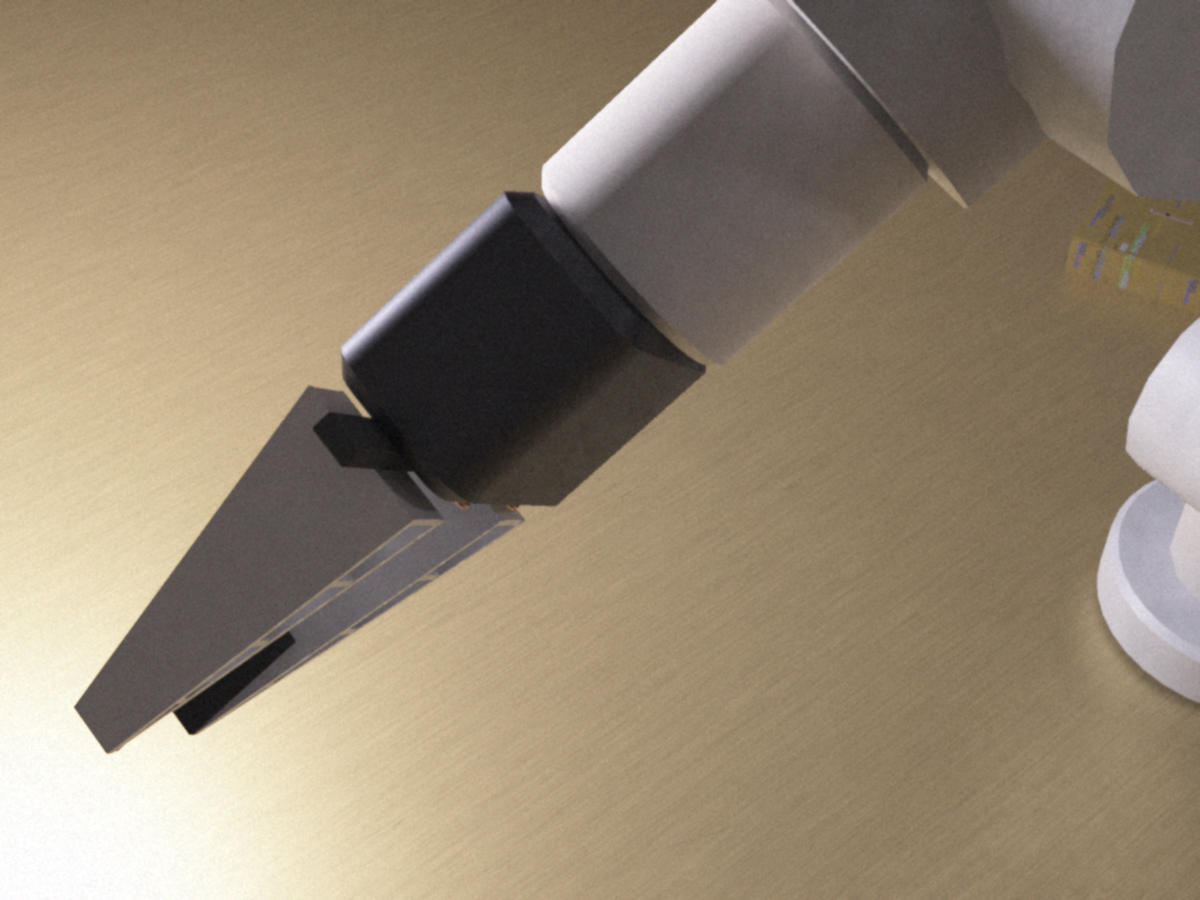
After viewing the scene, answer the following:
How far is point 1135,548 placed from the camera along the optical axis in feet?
2.951

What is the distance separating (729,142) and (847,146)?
0.082ft

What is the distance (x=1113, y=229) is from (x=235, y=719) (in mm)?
601

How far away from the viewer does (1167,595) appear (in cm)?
87.8

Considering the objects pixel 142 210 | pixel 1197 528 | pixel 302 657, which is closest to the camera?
pixel 302 657

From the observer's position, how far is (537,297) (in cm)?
38.3

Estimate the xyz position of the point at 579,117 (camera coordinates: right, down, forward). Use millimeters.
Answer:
(-14, -224, 1214)

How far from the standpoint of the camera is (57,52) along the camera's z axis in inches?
49.66

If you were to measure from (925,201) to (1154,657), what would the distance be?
0.386 m

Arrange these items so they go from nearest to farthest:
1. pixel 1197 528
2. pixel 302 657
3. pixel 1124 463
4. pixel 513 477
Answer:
1. pixel 513 477
2. pixel 302 657
3. pixel 1197 528
4. pixel 1124 463

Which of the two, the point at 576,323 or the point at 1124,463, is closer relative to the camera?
the point at 576,323

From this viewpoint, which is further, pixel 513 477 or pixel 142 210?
pixel 142 210

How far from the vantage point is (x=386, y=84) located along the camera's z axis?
123.9 centimetres

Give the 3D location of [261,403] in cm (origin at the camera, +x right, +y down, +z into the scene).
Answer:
(-19.1, -2.6, 101.5)

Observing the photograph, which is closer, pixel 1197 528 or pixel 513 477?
pixel 513 477

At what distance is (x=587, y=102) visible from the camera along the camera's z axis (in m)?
1.226

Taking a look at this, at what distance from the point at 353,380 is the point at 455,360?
25mm

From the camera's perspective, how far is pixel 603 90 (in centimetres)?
123.7

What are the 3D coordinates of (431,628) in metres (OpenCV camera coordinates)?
(-0.085, 0.090, 0.903)

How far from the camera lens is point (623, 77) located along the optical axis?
1248mm

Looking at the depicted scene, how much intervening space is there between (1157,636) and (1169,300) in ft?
0.957

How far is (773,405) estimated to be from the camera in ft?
3.344

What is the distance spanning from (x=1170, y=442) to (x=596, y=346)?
51.9cm
